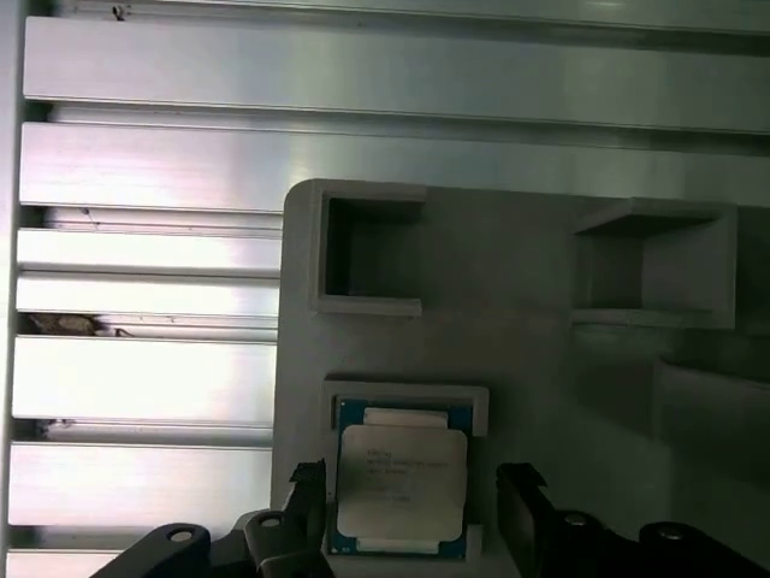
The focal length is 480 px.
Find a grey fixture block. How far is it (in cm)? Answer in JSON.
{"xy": [656, 259], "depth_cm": 16.9}
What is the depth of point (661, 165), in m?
0.18
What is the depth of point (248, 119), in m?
0.18
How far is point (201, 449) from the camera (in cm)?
17.8
